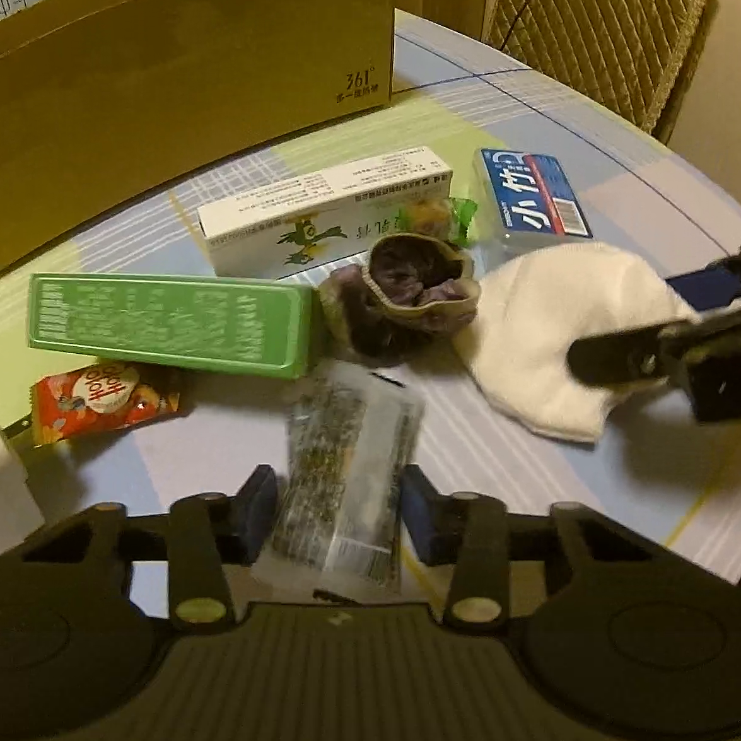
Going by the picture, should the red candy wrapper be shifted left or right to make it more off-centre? left
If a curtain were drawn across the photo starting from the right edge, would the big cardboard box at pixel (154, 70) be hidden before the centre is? no
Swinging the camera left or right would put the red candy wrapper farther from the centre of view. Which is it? right
